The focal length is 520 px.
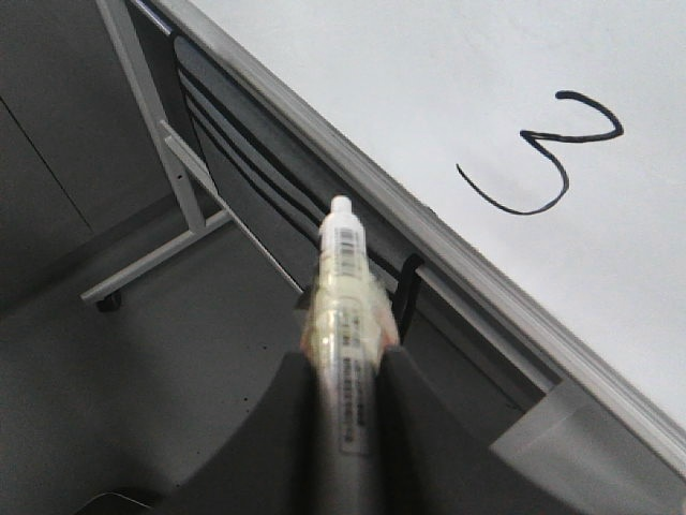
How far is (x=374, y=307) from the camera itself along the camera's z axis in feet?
0.43

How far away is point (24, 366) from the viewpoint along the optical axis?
3.703 ft

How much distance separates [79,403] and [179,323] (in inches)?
9.79

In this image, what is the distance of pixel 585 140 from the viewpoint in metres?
0.26

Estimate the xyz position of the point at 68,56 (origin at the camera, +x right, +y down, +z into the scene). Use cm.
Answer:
(-43.2, -29.3, 81.9)

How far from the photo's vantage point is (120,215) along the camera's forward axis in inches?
45.91

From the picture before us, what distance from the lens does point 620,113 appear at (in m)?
0.25

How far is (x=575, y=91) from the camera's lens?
261 mm

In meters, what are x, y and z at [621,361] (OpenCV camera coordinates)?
(0.140, 0.059, 0.272)

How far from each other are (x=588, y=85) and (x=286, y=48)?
0.693 feet

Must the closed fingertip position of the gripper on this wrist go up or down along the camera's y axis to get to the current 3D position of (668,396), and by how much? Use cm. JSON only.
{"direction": "down", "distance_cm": 4.2}

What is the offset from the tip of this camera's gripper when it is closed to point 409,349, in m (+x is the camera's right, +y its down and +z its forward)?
(0.069, 0.082, 0.464)

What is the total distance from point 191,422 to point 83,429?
0.702 ft

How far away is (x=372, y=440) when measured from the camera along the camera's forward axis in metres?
0.09

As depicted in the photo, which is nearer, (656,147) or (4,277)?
(656,147)

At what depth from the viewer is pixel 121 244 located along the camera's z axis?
4.006ft

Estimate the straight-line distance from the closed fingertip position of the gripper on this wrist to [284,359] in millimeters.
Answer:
18

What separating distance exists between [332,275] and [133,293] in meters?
1.20

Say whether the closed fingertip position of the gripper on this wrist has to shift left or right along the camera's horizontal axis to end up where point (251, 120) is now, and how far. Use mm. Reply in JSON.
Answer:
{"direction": "left", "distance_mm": 100}

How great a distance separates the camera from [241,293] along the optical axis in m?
1.23

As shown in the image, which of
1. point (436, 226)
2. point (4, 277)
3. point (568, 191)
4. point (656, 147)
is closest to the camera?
point (656, 147)

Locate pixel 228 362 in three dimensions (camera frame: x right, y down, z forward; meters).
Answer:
(-0.257, 0.251, 1.140)

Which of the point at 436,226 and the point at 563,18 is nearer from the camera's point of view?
the point at 563,18

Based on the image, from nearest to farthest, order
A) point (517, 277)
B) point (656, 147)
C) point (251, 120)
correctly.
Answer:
point (656, 147), point (517, 277), point (251, 120)

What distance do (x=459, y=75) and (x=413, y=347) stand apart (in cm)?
34.2

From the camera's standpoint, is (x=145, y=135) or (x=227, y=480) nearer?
(x=227, y=480)
